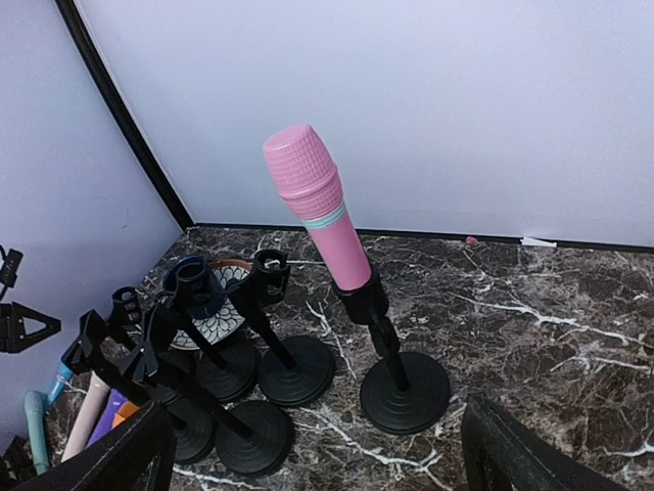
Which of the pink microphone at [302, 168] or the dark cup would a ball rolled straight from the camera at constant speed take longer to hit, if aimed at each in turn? the dark cup
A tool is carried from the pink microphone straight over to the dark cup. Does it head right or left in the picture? left
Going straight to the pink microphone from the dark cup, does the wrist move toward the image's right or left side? right
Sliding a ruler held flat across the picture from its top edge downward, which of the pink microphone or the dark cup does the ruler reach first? the pink microphone
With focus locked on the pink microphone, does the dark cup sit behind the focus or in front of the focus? behind the focus
